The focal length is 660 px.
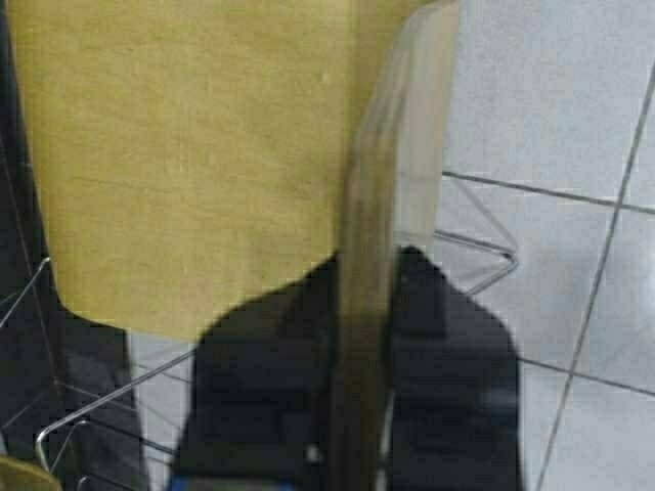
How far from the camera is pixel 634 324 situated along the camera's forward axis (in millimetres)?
881

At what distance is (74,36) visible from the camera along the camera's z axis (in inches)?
21.29

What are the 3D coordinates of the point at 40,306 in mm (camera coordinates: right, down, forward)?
(-631, 152, 1315)

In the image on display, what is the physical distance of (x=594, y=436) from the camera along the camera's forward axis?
98.7cm

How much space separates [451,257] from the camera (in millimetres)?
932

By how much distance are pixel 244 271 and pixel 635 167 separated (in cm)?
49.0

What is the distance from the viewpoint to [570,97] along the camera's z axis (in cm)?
77.9

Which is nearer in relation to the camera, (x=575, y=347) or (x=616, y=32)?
(x=616, y=32)

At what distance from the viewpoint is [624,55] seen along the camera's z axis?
29.06 inches

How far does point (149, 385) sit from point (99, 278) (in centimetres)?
71.5

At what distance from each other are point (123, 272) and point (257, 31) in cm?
29.5

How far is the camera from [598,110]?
0.775 m

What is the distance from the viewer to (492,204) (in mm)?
873

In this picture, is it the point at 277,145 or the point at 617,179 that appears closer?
the point at 277,145

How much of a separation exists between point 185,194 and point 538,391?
2.129ft

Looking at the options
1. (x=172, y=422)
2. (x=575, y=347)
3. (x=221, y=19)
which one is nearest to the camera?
(x=221, y=19)

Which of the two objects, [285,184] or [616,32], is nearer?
[285,184]

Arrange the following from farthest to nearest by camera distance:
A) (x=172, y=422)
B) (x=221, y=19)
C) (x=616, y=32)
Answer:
(x=172, y=422), (x=616, y=32), (x=221, y=19)

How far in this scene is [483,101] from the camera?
0.813 metres

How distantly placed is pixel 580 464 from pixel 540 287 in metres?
0.323

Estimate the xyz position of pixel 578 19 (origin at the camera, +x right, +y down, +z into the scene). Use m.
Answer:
(0.250, -0.237, 0.738)

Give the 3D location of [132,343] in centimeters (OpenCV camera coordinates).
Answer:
(-43.2, 21.8, 127.4)

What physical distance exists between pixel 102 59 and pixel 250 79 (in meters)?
0.134
